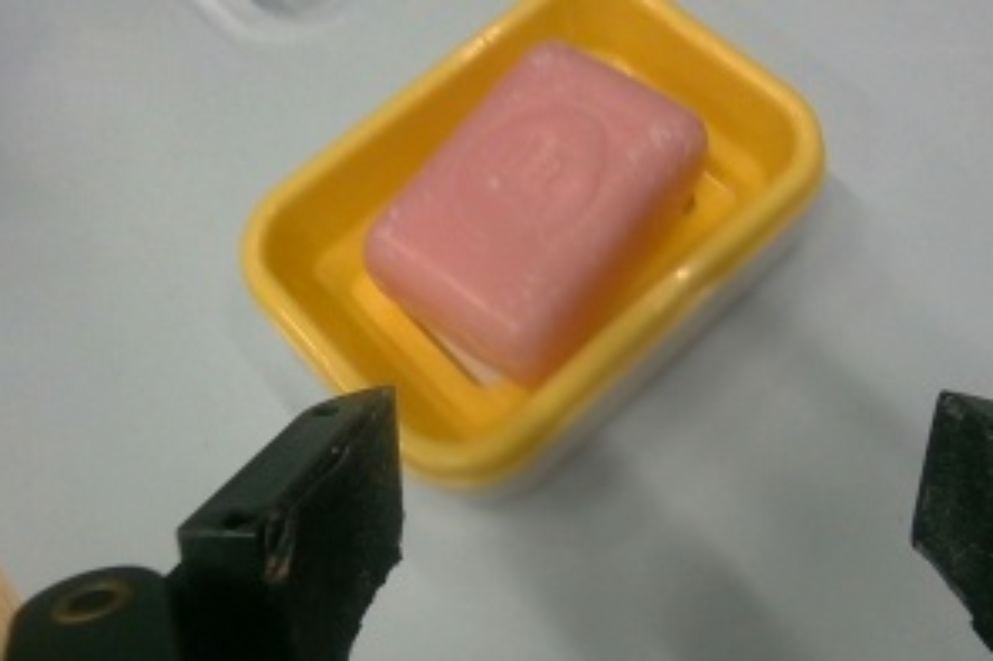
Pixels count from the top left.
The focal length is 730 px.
> Which lateral direction should the yellow dish seen at column 296, row 270 be displaced in so that it is horizontally centred in the frame, the camera remaining stationary?
right
> I'm trying to figure out the layout here. Is the pink soap bar on the left or the right of the yellow dish seen at column 296, row 270 in the photo?
right
